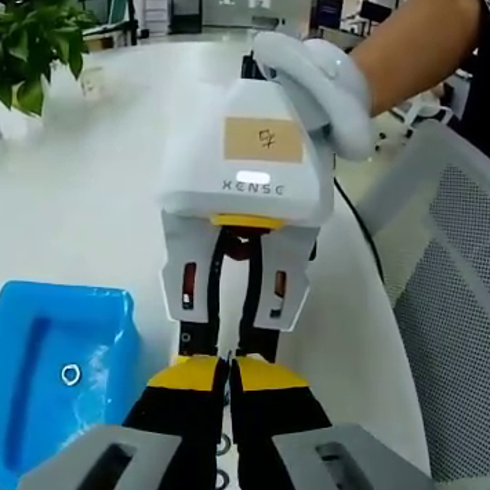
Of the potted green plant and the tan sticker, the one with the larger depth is the potted green plant.
